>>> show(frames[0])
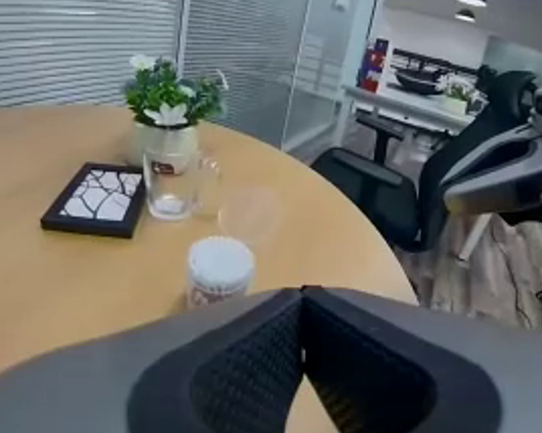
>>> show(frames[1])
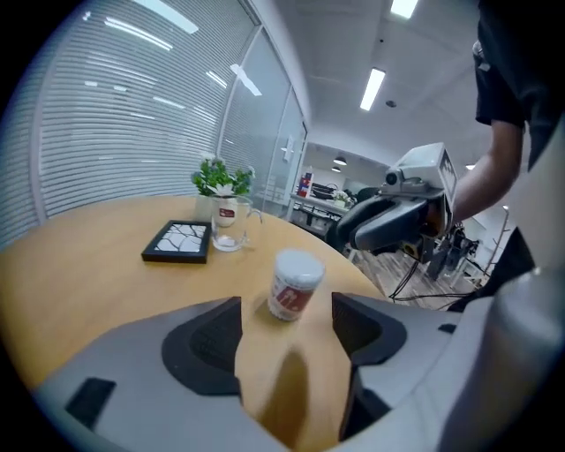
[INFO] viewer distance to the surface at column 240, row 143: 115.9 centimeters
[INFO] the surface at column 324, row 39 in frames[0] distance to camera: 221.8 centimeters
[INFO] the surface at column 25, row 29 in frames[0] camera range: 62.5 centimeters
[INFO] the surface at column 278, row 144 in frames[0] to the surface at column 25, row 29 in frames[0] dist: 187.7 centimeters
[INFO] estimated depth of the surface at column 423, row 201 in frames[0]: 116.7 centimeters
